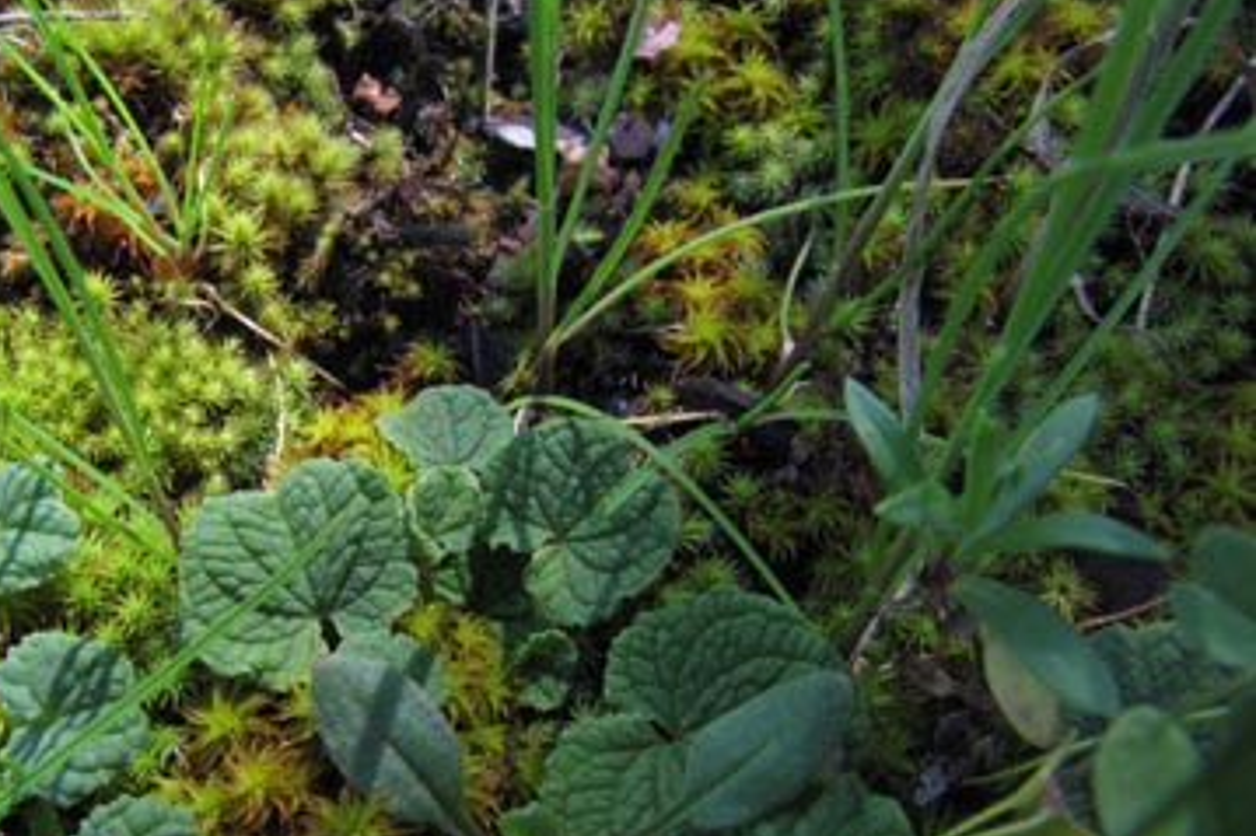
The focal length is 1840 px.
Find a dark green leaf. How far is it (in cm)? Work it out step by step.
Position in the image: (306, 564)
Endpoints: (187, 631), (400, 505)
Size in the image = √((400 − 187)² + (631 − 505)²) = 247 px
Physical size ≈ 3.0 cm
Distance = focal length × physical size ÷ size in the image = 1840 × 3.0 ÷ 247 = 22.3 cm
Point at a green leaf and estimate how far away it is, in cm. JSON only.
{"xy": [697, 729], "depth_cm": 20.9}
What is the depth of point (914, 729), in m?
0.217
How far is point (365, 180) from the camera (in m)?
0.255
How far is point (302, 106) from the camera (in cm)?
26.0
